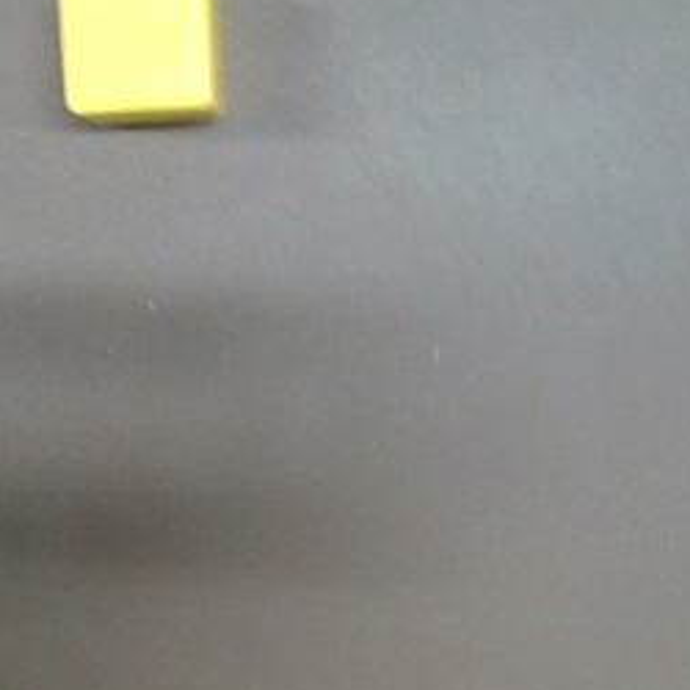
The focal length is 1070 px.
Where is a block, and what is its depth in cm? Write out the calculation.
Pixel: (136, 17)
Opposite edges: (61, 47), (215, 38)
Apparent span = √((215 − 61)² + (47 − 38)²) = 154 px
Real span ≈ 5.3 cm
Distance = focal length × real span ÷ apparent span = 1070 × 5.3 ÷ 154 = 36.8 cm
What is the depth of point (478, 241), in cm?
41.1
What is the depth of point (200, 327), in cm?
42.0
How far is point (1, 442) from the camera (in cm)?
43.1
